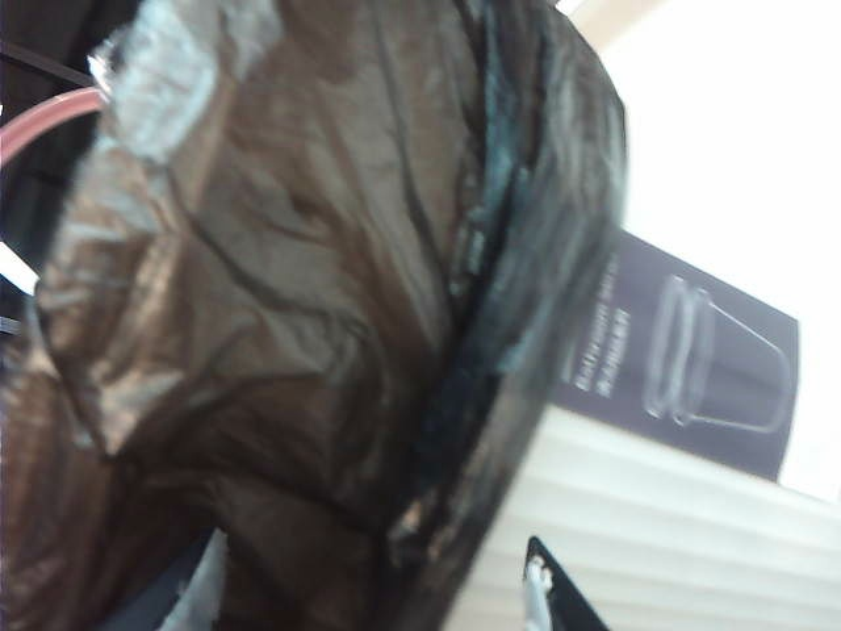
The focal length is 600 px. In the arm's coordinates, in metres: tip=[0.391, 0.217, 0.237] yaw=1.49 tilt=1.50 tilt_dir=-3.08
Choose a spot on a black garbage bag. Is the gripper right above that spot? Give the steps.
Black garbage bag: at (331, 250)
Spot straight below the gripper: (372, 546)
Offset right in the picture ≈ 0.032 m, after correcting for the viewing angle (in raw pixels, the point is left of the landing spot)
Offset up in the picture ≈ 0.026 m
Picture right, in the arm's axes = (cos(yaw), sin(yaw)) = (cos(1.49), sin(1.49)) = (0.081, 0.997)
Picture up, in the arm's axes = (-sin(yaw), cos(yaw)) = (-0.997, 0.081)
Move = offset right · picture right + offset up · picture up = 0.032 · (0.081, 0.997) + 0.026 · (-0.997, 0.081) = (-0.023, 0.034) m
Goal = tip + move = (0.391, 0.217) + (-0.023, 0.034) = (0.368, 0.251) m
Length of the move = √((-0.023)² + 0.034²) = 0.041 m
Lined up (within 0.02 m)? 0.041 ≥ 0.02, so no
